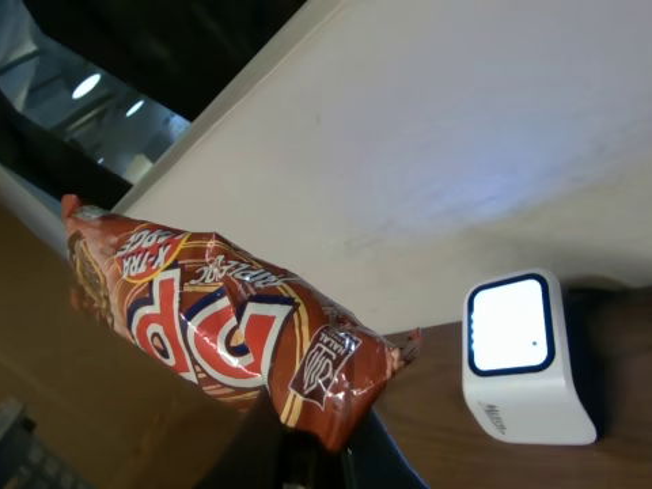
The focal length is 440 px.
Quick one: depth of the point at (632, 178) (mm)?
350
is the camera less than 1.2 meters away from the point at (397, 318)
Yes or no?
Yes
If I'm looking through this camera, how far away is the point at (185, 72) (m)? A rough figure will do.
0.57
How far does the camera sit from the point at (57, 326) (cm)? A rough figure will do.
84
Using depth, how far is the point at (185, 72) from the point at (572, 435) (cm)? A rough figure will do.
57
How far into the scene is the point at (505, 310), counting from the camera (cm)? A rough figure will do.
37
